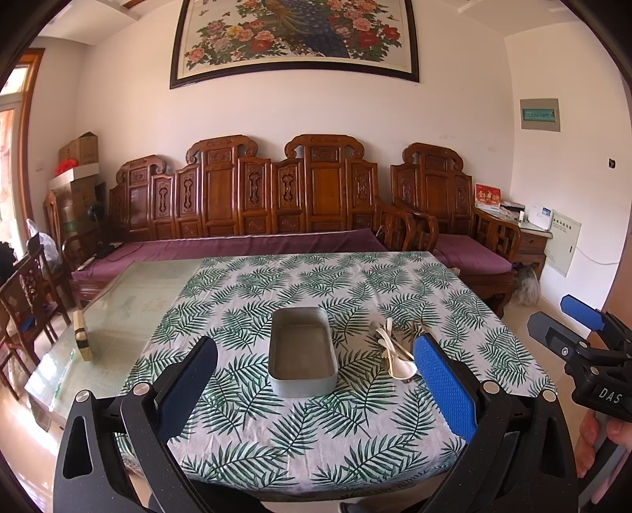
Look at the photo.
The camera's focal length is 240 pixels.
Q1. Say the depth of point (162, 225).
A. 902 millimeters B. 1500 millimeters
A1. B

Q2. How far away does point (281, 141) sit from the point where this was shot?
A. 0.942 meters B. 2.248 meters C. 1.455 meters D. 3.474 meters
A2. C

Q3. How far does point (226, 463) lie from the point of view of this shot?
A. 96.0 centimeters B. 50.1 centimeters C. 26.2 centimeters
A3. C

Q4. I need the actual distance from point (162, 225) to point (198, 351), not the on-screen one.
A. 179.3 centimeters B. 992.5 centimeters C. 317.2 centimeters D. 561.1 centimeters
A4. A

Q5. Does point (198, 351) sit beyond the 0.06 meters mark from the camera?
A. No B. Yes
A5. B

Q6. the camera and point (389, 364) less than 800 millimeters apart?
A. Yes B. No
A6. A

